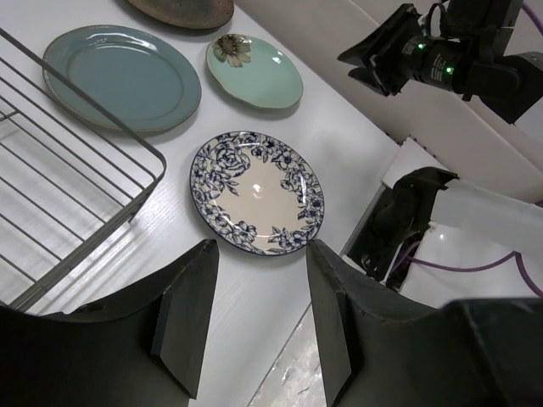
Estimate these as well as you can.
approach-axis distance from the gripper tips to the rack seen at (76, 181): 205 millimeters.
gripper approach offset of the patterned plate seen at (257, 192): 258 millimeters.
